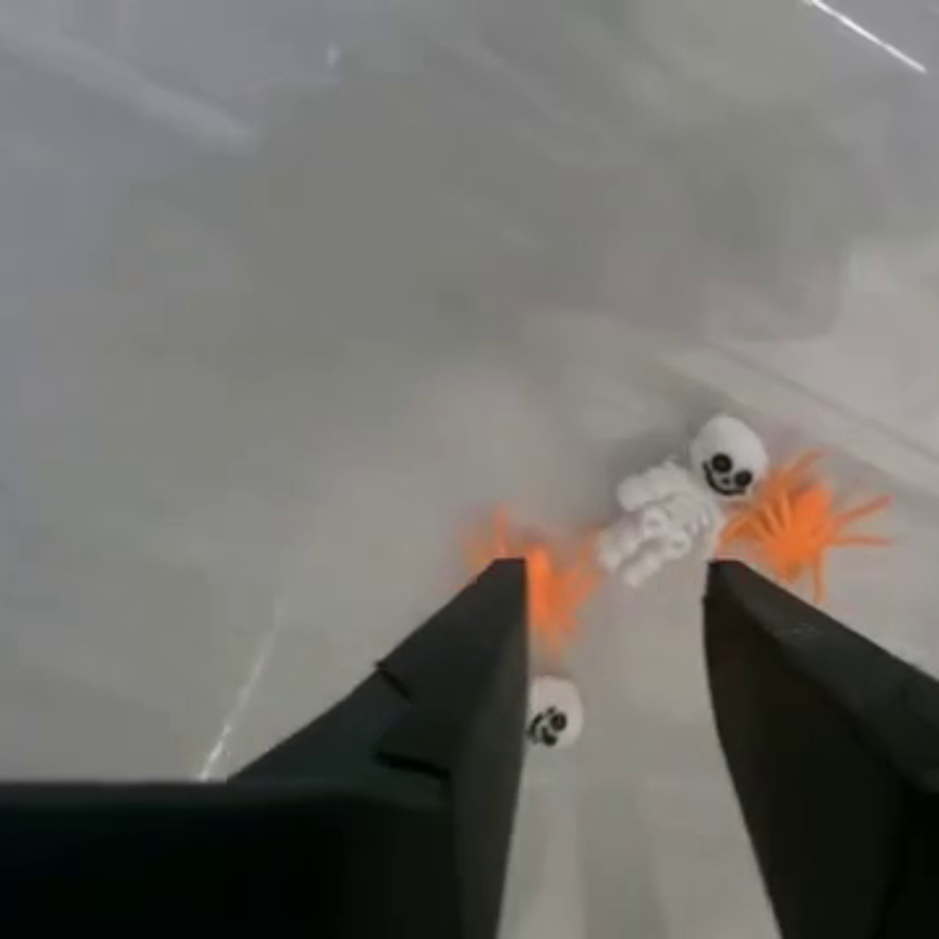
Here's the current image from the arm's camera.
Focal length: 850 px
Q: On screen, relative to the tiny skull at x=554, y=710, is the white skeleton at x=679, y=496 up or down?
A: up
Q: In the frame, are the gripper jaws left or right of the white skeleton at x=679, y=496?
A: left
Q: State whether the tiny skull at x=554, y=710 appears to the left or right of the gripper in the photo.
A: left
